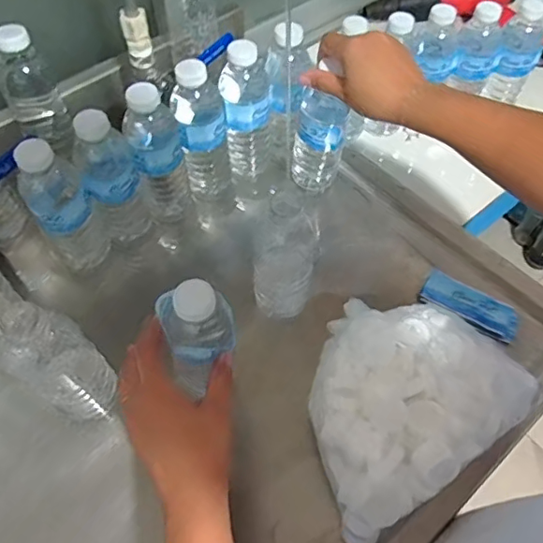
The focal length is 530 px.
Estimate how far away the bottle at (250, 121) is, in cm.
63.2
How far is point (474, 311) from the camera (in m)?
0.576
